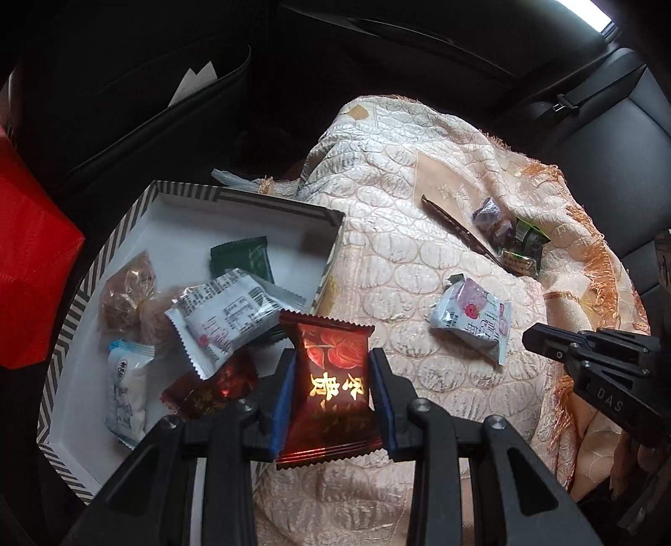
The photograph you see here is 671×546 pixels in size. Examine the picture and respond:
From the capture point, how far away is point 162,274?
20.4cm

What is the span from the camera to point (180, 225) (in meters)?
0.229

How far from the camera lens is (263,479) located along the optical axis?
5.33 inches

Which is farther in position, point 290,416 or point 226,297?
point 226,297

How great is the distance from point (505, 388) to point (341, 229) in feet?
0.632

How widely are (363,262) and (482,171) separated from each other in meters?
0.327

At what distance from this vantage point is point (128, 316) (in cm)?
15.8

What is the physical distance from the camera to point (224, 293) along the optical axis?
0.158 metres

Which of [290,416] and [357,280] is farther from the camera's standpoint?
[357,280]

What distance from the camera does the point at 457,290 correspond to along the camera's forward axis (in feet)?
0.634

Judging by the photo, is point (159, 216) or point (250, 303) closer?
point (250, 303)

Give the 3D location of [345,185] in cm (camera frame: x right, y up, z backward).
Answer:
(1.6, 11.2, -26.4)

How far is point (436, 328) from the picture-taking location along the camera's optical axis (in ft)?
0.622

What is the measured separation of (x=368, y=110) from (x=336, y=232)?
0.330 m

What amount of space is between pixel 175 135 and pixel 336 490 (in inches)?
16.08

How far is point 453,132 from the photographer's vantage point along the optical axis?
0.385m

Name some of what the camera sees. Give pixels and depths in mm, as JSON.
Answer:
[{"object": "striped box", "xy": [235, 197], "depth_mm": 216}, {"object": "red snack packet", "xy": [329, 386], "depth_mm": 100}]

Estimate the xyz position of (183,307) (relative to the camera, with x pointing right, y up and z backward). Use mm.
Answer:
(-99, -13, -153)
